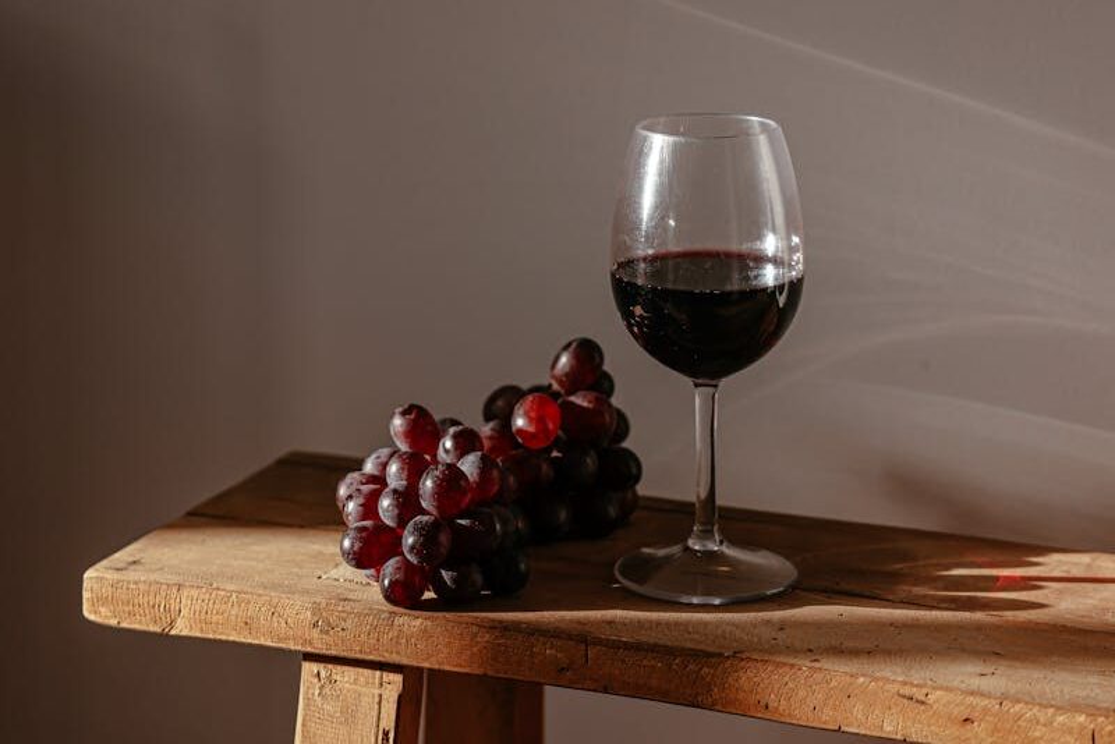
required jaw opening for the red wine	70 mm
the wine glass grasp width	70 mm
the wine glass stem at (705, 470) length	69 mm
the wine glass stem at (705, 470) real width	7 mm
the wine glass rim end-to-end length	58 mm
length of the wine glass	189 mm
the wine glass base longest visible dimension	74 mm
